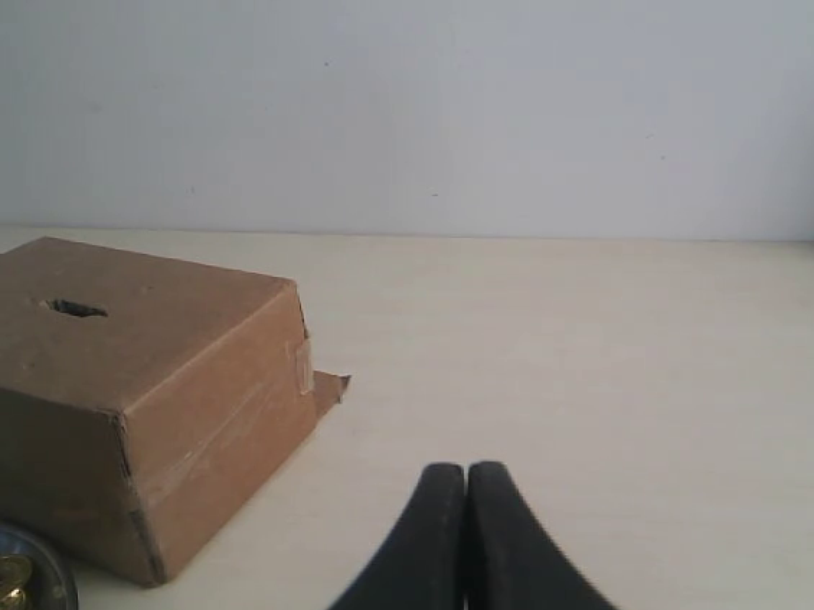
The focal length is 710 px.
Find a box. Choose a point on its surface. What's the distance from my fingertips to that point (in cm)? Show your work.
Where the fingertips would meet: pixel (468, 517), depth: about 12.0 cm
Box: pixel (146, 391), depth: about 30.6 cm
Ahead = object depth - fingertip depth = 30.6 - 12.0 = 18.6 cm
Right of the fingertips: about -13.5 cm
Down from the fingertips: about -0.2 cm
Straight-line distance = sqrt(ahead^2 + right^2 + down^2) = sqrt(18.6^2 + (-13.5)^2 + (-0.2)^2) = 23.0 cm
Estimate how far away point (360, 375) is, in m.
0.495
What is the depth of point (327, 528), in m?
0.374
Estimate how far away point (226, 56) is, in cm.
63.8
